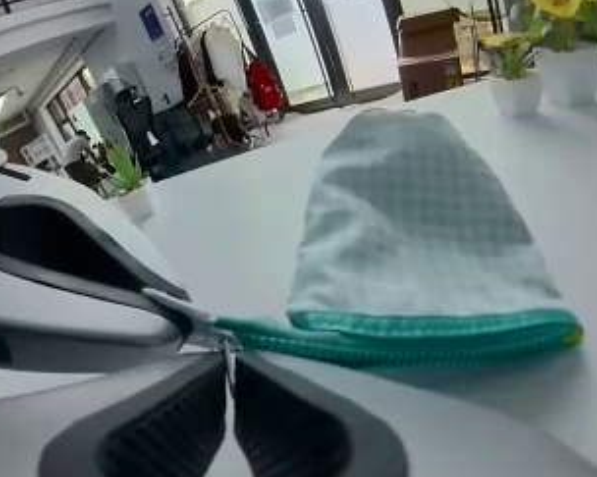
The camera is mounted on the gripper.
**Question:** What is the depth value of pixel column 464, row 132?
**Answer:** 1.0 feet

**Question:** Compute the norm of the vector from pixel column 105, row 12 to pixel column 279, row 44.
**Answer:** 8.7 feet

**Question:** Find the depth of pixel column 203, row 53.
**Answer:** 9.2 feet

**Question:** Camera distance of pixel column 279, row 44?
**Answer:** 9.8 feet

